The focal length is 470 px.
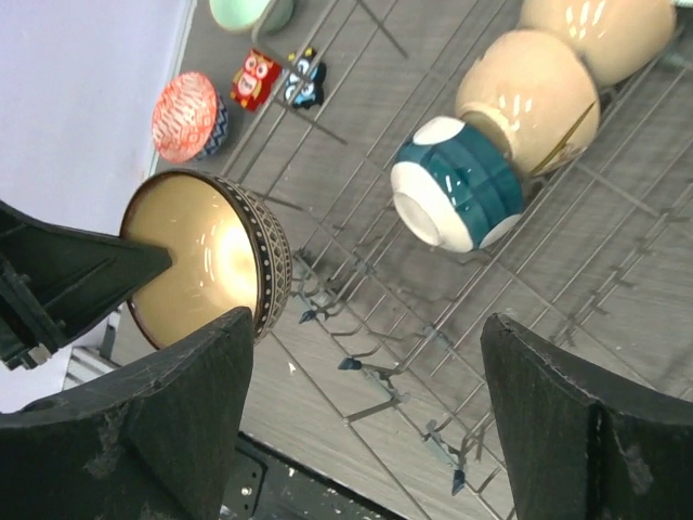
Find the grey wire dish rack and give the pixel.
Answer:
[627, 248]

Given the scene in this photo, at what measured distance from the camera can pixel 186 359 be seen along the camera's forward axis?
4.03 inches

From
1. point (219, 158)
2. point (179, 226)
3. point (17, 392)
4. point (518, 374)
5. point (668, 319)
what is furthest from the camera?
point (17, 392)

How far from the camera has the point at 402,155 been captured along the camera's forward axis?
36.5 cm

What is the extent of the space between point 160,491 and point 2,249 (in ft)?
0.666

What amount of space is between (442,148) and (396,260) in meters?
0.183

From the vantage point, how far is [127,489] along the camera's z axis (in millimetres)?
76

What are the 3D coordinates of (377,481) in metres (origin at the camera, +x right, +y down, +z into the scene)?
(0.033, 0.234, 0.489)

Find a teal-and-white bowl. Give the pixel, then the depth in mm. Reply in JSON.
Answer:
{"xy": [455, 184], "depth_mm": 335}

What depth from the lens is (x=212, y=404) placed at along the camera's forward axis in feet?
0.371

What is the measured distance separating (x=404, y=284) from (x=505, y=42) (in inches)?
9.81

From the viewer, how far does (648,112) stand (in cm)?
39.2

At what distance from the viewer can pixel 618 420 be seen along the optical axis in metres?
0.065

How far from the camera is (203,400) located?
107 mm

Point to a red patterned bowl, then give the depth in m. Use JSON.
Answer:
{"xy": [188, 114], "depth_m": 0.608}

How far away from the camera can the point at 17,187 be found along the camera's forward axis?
0.649 metres

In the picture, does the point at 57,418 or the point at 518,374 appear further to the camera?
the point at 518,374

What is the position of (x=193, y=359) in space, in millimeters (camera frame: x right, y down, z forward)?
(-33, 21, 103)

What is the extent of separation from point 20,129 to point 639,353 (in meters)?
0.763

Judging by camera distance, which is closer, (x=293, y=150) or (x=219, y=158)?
(x=293, y=150)
